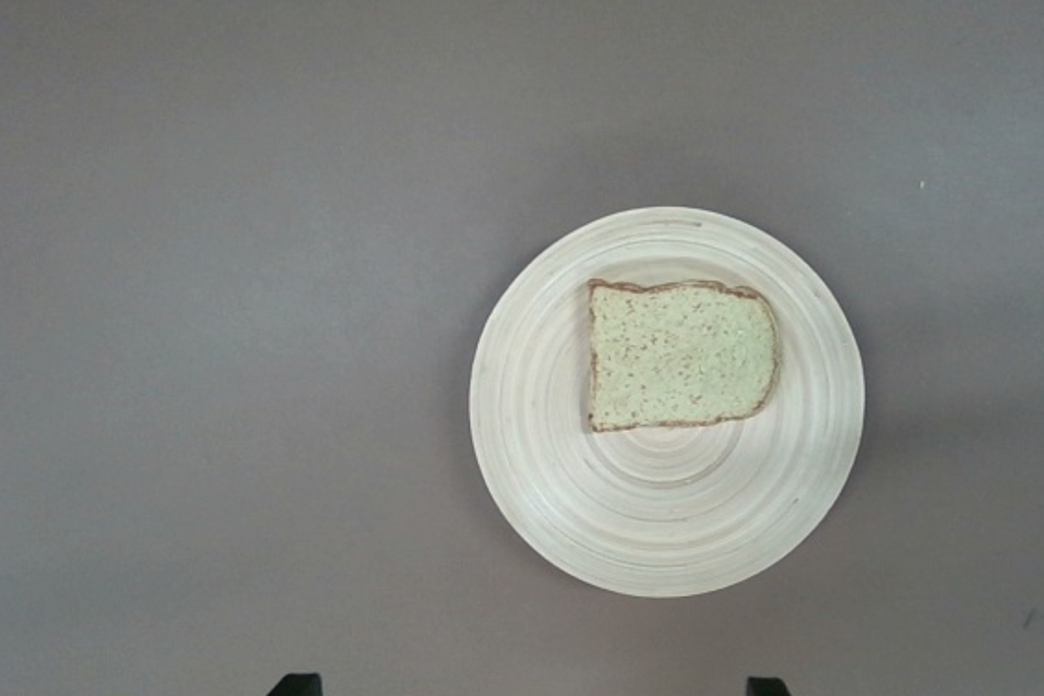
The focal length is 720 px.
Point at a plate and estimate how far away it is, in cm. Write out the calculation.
Position in the image: (657, 514)
Edge pixels: (527, 541), (805, 263)
Size in the image = sqrt((805 - 527)**2 + (541 - 263)**2) = 393 px
Physical size ~ 30.3 cm
Depth = focal length * physical size / size in the image = 720 * 30.3 / 393 = 55.5 cm
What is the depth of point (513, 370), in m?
0.561
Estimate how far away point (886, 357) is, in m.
0.579
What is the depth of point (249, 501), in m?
0.615
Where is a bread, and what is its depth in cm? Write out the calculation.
Position in the image: (687, 353)
Edge pixels: (591, 355), (781, 355)
Size in the image = 781 - 591 = 190 px
Physical size ~ 14.5 cm
Depth = focal length * physical size / size in the image = 720 * 14.5 / 190 = 54.9 cm
